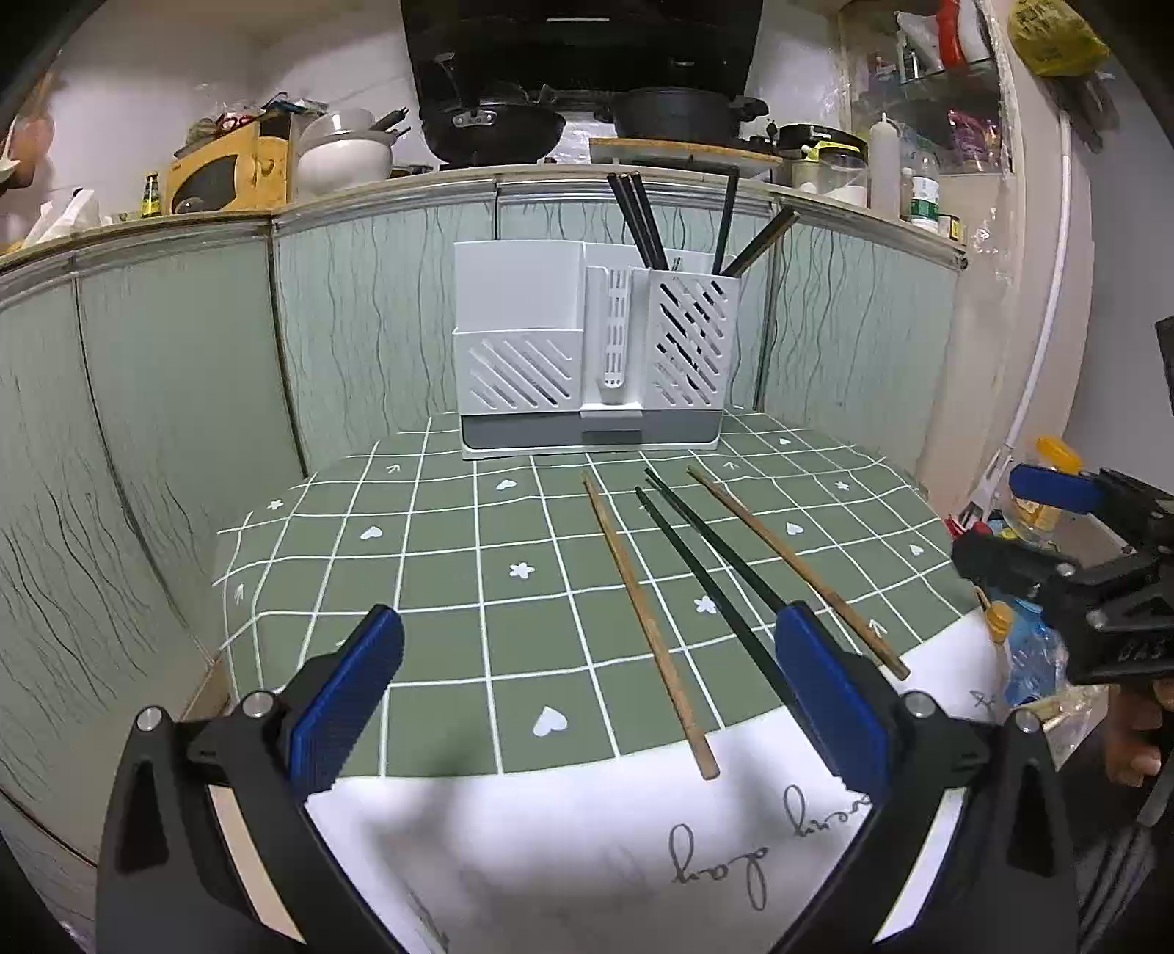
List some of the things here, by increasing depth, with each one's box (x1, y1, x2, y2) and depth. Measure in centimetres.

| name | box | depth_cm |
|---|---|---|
| brown wooden chopstick | [583, 473, 720, 780] | 15.8 |
| black chopstick | [635, 487, 796, 707] | 20.0 |
| brown wooden chopstick | [688, 466, 911, 680] | 20.4 |
| black chopstick | [645, 467, 786, 614] | 23.5 |
| black chopstick | [606, 173, 655, 269] | 29.1 |
| black chopstick | [721, 207, 798, 277] | 29.8 |
| white bowl | [296, 139, 393, 197] | 54.2 |
| white plastic bottle | [869, 114, 901, 219] | 57.1 |
| black cooking pot | [594, 87, 768, 145] | 68.0 |
| black cooking pot | [420, 97, 565, 166] | 69.0 |
| wooden cutting board | [589, 138, 787, 178] | 73.7 |

